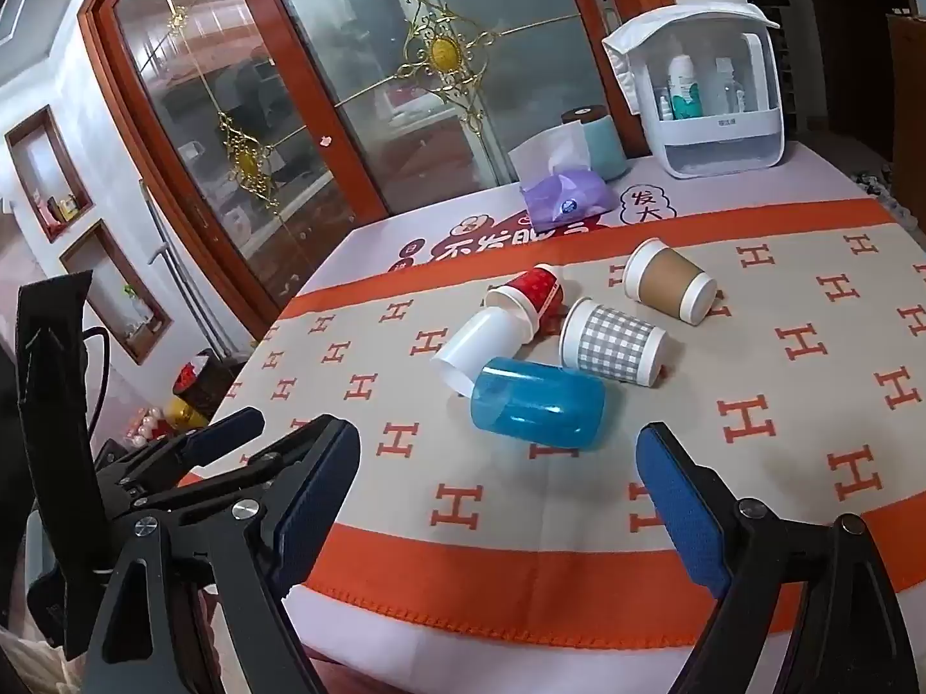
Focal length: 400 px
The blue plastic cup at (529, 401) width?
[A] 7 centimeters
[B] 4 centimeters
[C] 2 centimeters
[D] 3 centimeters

A

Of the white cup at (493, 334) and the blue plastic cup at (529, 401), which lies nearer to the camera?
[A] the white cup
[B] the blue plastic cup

B

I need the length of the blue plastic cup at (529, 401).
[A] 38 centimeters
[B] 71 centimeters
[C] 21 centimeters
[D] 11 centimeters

D

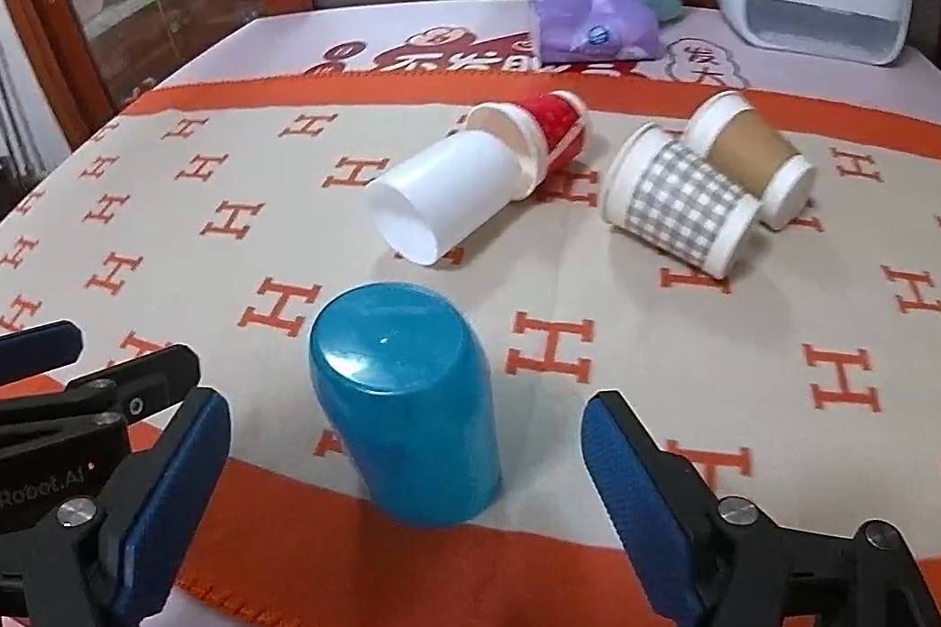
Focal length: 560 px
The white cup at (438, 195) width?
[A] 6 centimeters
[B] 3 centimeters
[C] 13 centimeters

A

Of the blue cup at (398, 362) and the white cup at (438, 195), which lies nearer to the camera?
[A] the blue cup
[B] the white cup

A

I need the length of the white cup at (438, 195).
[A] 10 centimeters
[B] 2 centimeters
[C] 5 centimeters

A

